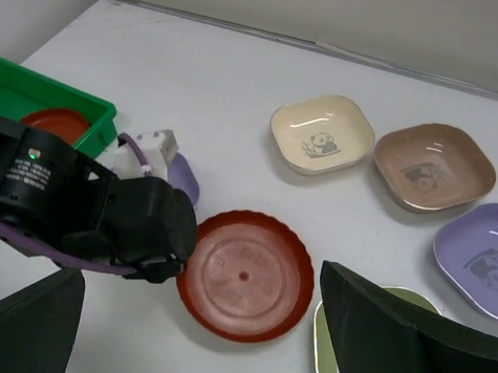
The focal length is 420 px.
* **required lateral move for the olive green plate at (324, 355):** Right
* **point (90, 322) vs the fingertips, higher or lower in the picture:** Lower
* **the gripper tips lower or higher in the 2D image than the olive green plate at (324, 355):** Higher
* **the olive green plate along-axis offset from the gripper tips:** 104 mm
